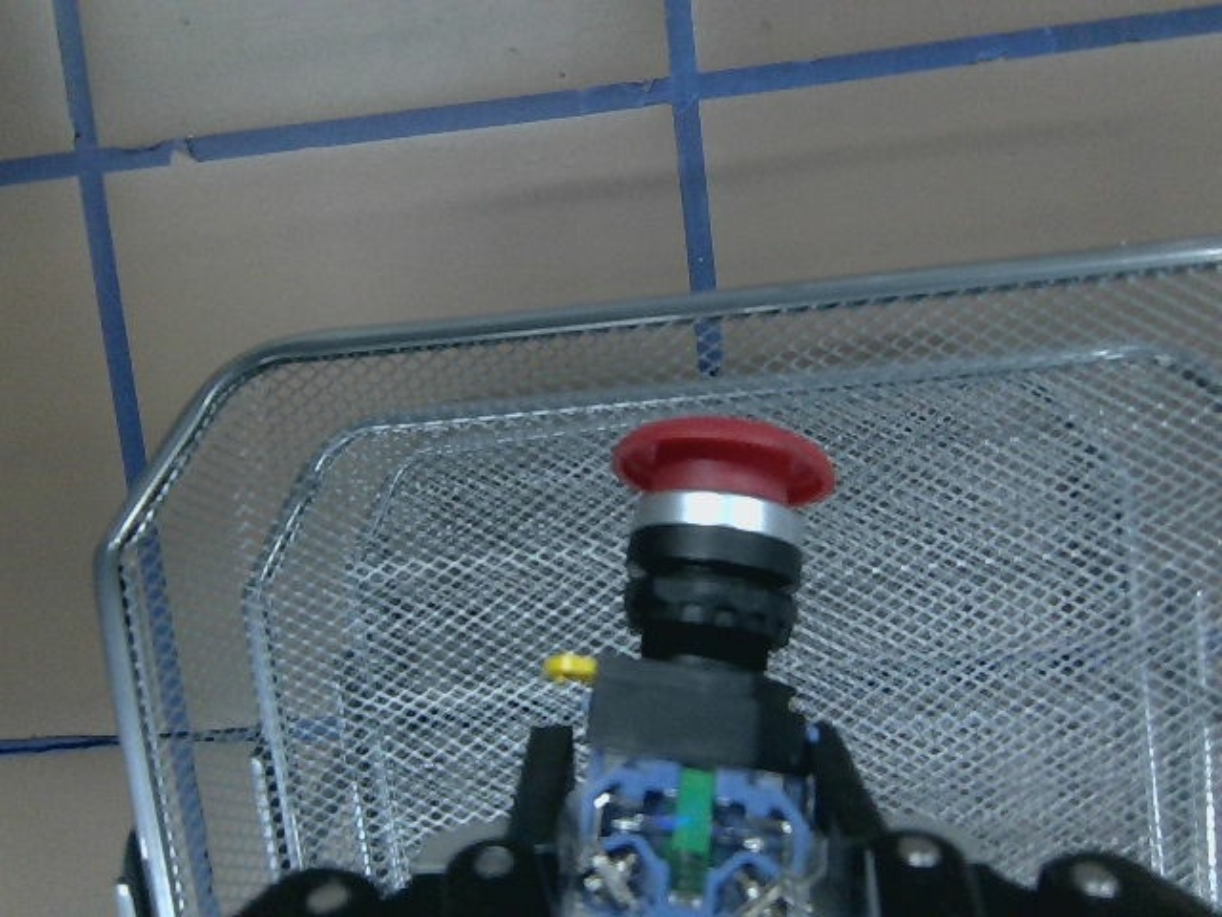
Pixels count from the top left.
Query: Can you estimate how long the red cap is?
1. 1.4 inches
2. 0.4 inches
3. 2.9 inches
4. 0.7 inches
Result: 1
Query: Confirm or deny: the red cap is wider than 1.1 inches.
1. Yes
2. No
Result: 2
